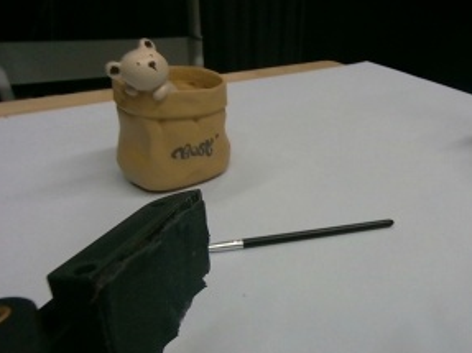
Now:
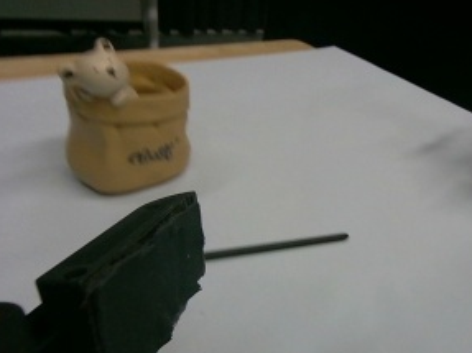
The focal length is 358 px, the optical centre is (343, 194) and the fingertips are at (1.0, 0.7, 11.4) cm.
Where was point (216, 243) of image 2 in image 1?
[258, 232]
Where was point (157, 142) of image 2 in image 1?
[198, 137]
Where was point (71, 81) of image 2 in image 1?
[118, 77]
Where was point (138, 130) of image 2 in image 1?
[180, 125]
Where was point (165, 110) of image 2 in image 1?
[204, 105]
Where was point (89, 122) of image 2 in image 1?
[135, 119]
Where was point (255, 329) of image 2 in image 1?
[298, 312]
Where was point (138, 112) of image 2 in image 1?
[179, 106]
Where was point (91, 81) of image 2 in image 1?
[135, 76]
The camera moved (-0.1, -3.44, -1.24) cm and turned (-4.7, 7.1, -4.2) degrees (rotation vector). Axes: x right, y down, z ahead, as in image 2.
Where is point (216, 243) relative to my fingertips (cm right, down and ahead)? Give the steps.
Same point in image 1: (258, 232)
Lens distortion: small
Without the rotation = (258, 232) rotated by (4.7, -7.1, 4.2) degrees = (208, 195)
Shift in y = 195 − 243 = -48 px
Pixels from centre = 195 − 194 = 1 px
Depth = (focal length × move down − pixels from centre × move ahead) ÷ shift = (358 × (-3.44) − 1 × (-1.24)) ÷ (-48) = (-1231.52 − (-1.24)) ÷ (-48) = -1230.28 ÷ (-48) = 25.6 cm
Right of the camera = (x − centre x) × depth ÷ focal length = (216 − 343) × 25.6 ÷ 358 = -9.1 cm
Down from the camera = (y − centre y) × depth ÷ focal length = (243 − 194) × 25.6 ÷ 358 = 3.5 cm
Offset = (right, down, depth) − fingertips = (-9.1, 3.5, 25.6) − (1.0, 0.7, 11.4) = (-10.1, 2.8, 14.2) cm
Between the fingers? no
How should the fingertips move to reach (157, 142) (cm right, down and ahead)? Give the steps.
Same point in image 1: (198, 137)
Lens distortion: small
Without the rotation = (198, 137) rotated by (4.7, -7.1, 4.2) degrees = (146, 89)
Shift in y = 89 − 142 = -53 px
Pixels from centre = 89 − 194 = -105 px
Depth = (focal length × move down − pixels from centre × move ahead) ÷ shift = (358 × (-3.44) − (-105) × (-1.24)) ÷ (-53) = (-1231.52 − 130.2) ÷ (-53) = -1361.72 ÷ (-53) = 25.7 cm
Right of the camera ≈ -13.5 cm
Down from the camera ≈ -3.8 cm
Offset = (right, down, depth) − fingertips = (-13.5, -3.8, 25.7) − (1.0, 0.7, 11.4) = (-14.5, -4.5, 14.3) cm
Between the fingers? no
